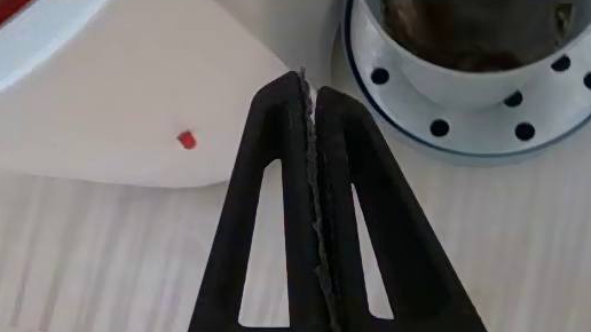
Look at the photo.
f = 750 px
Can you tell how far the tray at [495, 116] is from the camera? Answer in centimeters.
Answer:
31.9 centimeters
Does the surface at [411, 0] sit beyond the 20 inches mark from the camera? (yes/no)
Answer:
no
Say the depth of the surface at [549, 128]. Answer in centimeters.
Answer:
31.4 centimeters
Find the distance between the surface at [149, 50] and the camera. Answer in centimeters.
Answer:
18.5 centimeters
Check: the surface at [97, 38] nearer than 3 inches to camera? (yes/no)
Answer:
no
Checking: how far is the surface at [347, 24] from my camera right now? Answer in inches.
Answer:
13.2 inches
